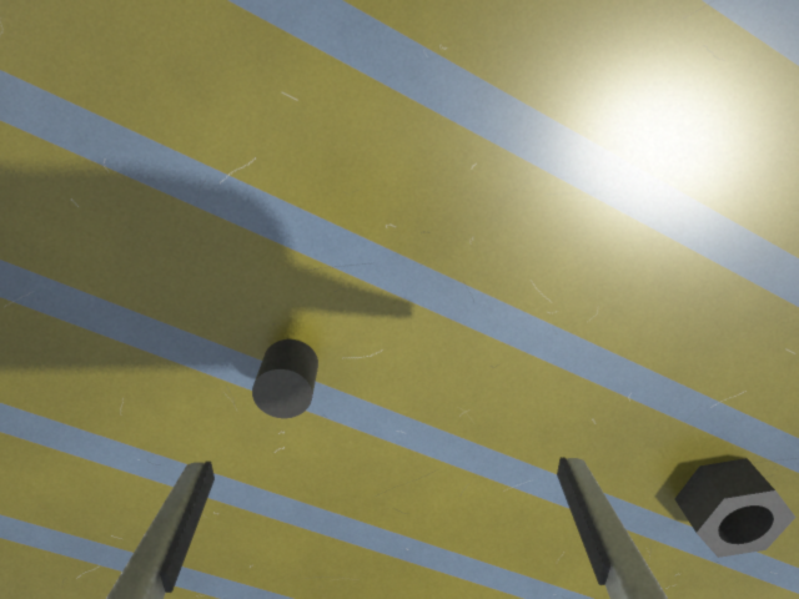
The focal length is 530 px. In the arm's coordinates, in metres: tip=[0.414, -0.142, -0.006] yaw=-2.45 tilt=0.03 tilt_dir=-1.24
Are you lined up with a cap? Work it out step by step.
Cap: pixel (286, 378)
Where the gripper would land: (384, 332)
Error right in the picture ~ -0.029 m
Error up in the picture ~ -0.006 m
Picture right, in the arm's axes = (cos(yaw), sin(yaw)) = (cos(-2.45), sin(-2.45)) = (-0.770, -0.638)
Picture up, in the arm's axes = (-sin(yaw), cos(yaw)) = (0.638, -0.770)
Move = error right * picture right + error up * picture up = -0.029 * (-0.770, -0.638) + (-0.006) * (0.638, -0.770) = (0.019, 0.023) m
New position = tip + move = (0.414, -0.142) + (0.019, 0.023) = (0.433, -0.119) m
Distance to move = sqrt(0.019**2 + 0.023**2) = 0.030 m
Lined up (within 0.02 m)? 0.030 >= 0.02, so no
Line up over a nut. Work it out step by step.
Nut: pixel (728, 494)
Where the gripper would land: (384, 332)
Error right in the picture ~ 0.126 m
Error up in the picture ~ -0.061 m
Picture right, in the arm's axes = (cos(yaw), sin(yaw)) = (cos(-2.45), sin(-2.45)) = (-0.770, -0.638)
Picture up, in the arm's axes = (-sin(yaw), cos(yaw)) = (0.638, -0.770)
Move = error right * picture right + error up * picture up = 0.126 * (-0.770, -0.638) + (-0.061) * (0.638, -0.770) = (-0.136, -0.033) m
New position = tip + move = (0.414, -0.142) + (-0.136, -0.033) = (0.278, -0.175) m
Distance to move = sqrt((-0.136)**2 + (-0.033)**2) = 0.140 m
Already lined up (within 0.02 m)? 0.140 >= 0.02, so no
